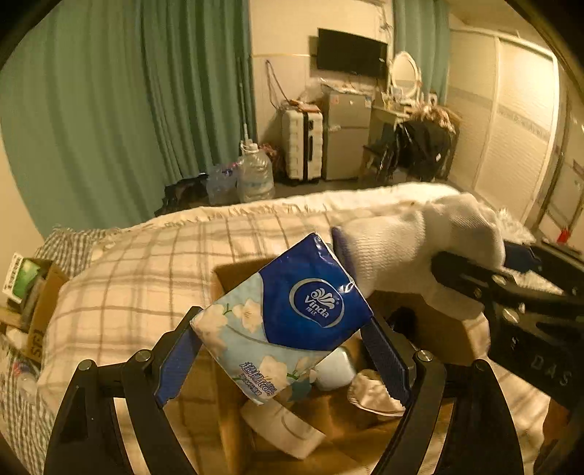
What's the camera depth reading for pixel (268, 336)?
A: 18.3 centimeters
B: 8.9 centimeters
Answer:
B
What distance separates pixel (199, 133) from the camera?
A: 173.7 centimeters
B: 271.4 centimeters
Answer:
A
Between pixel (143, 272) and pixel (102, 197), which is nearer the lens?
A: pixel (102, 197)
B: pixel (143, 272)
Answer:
B
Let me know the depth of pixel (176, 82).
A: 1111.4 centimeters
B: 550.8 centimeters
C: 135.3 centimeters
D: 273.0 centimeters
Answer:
C
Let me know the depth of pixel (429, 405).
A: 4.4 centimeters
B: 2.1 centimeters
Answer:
A
